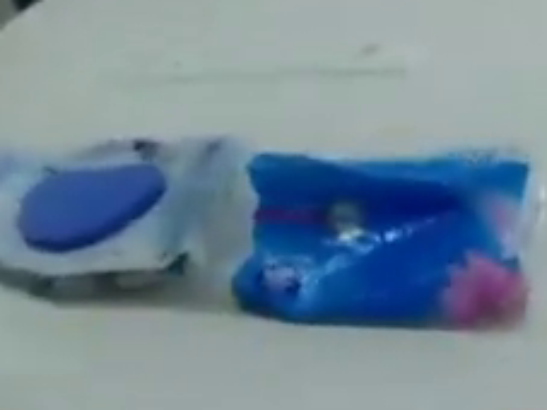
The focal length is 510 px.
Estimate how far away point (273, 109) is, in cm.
35.1
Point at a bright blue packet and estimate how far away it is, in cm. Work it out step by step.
Pixel: (362, 242)
Opposite edges: (381, 325), (385, 161)
Size in pixels = sqrt((385 - 381)^2 + (325 - 161)^2) = 164 px
Actual size: about 7.2 cm
Distance from the camera = focal length * actual size / size in pixels = 510 * 7.2 / 164 = 22.4 cm
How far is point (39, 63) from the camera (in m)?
0.580
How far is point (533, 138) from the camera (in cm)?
26.6
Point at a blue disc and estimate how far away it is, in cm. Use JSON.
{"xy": [73, 208], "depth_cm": 29.6}
